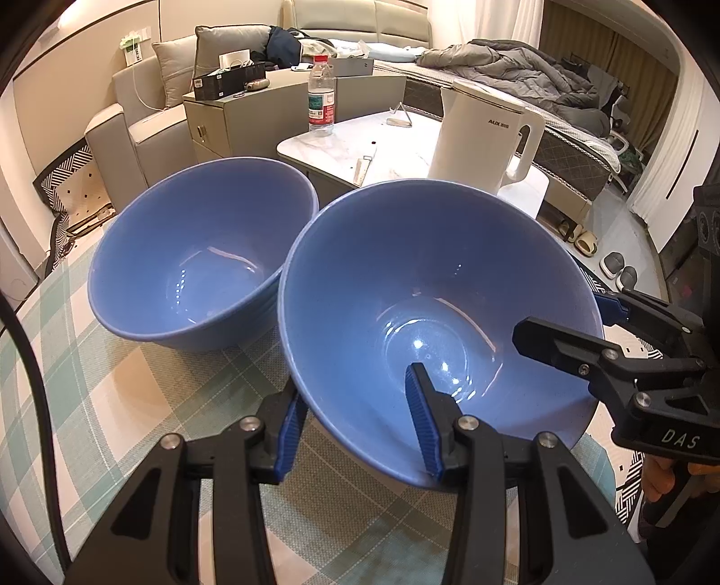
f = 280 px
Query: How far from the camera would you say point (223, 441) is?
Result: About 6.6 centimetres
Query: In this picture, how far from the camera is point (169, 127)?
Result: About 77.6 centimetres
Query: Estimate how far point (223, 441) lies from point (142, 246) in the physical scene.
Result: About 18.7 centimetres
